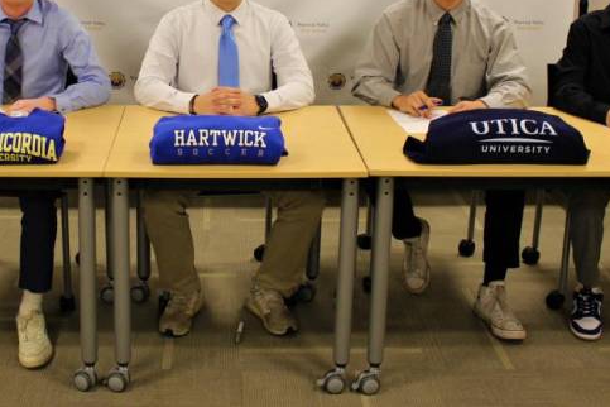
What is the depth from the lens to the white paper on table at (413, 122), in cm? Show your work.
Edge pixels: (388, 114), (448, 112)
Physical span across the view ~ 17.5 cm
Span in pixels = sqrt((448 - 388)**2 + (114 - 112)**2) = 60 px
Focal length ~ 900 px
Distance from the camera = focal length * physical span / span in pixels = 900 * 17.5 / 60 = 262.5 cm
